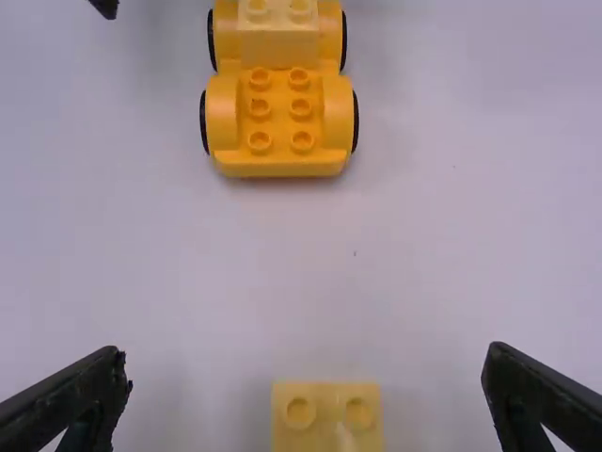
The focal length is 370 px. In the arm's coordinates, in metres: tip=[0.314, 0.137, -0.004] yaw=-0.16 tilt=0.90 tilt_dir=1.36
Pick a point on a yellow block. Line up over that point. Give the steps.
Yellow block: at (326, 414)
Going straight down, the gripper lands at: (298, 375)
Error right in the image: about 0.007 m
Error up in the image: about -0.012 m
Image right, in the arm's axes = (cos(yaw), sin(yaw)) = (cos(-0.16), sin(-0.16)) = (0.987, -0.159)
Image up, in the arm's axes = (-sin(yaw), cos(yaw)) = (0.159, 0.987)
Move = error right * image right + error up * image up = 0.007 * (0.987, -0.159) + (-0.012) * (0.159, 0.987) = (0.005, -0.013) m
Target = tip + move = (0.314, 0.137) + (0.005, -0.013) = (0.319, 0.124) m
Distance to move = sqrt(0.005^2 + (-0.013)^2) = 0.014 m
Already lined up (within 0.02 m)? 0.014 < 0.02, so yes
